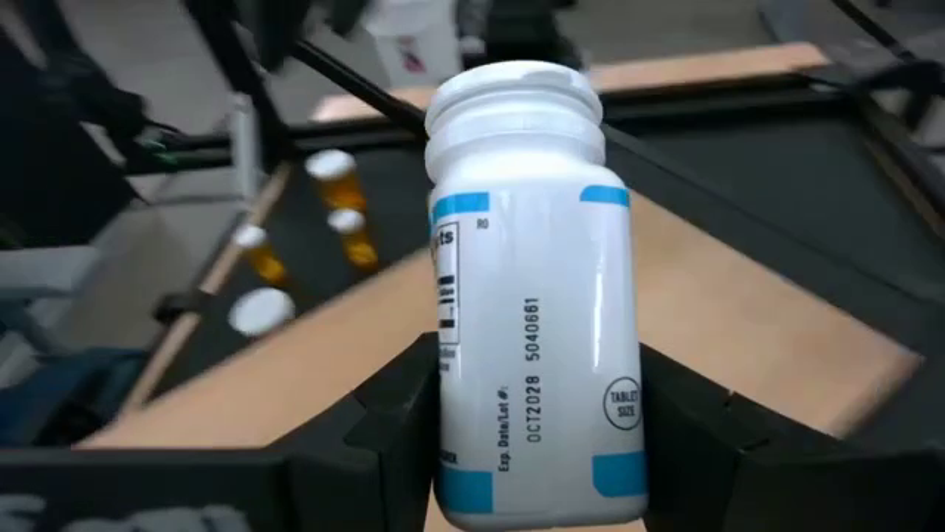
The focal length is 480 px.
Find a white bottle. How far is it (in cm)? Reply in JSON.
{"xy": [535, 288], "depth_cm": 8.0}
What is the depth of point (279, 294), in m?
0.397
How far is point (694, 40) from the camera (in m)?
2.518
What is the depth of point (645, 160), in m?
0.270
